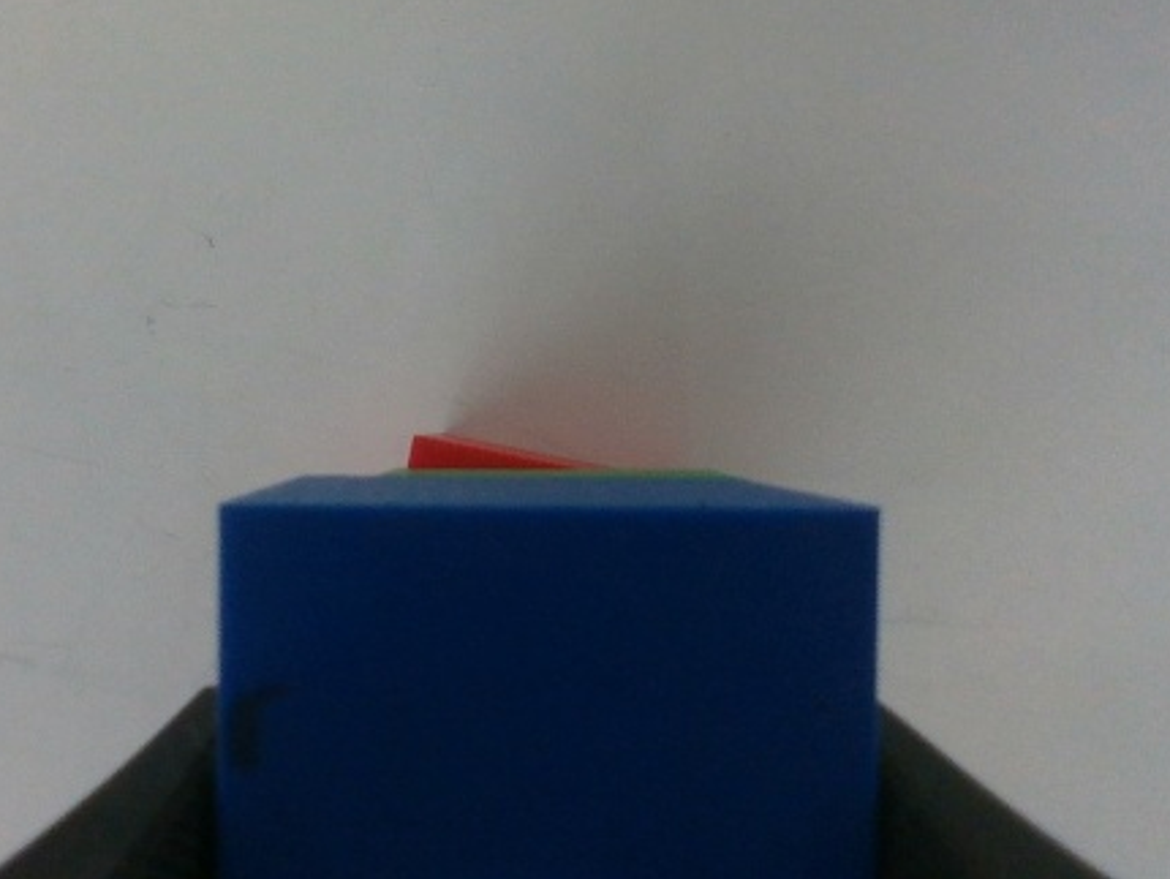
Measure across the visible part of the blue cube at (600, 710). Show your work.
Real span ≈ 5.3 cm
Opposite edges: (221, 710), (874, 710)
Span in pixels = 874 − 221 = 653 px
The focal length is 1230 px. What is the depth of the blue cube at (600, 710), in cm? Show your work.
Depth = focal length × real span / span in pixels = 1230 × 5.3 / 653 = 10.0 cm
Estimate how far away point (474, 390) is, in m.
0.242
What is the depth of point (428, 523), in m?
0.100
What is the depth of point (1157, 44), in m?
0.238
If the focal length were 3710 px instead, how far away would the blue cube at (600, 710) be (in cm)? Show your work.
Depth = focal length × real span / span in pixels = 3710 × 5.3 / 653 = 30.1 cm
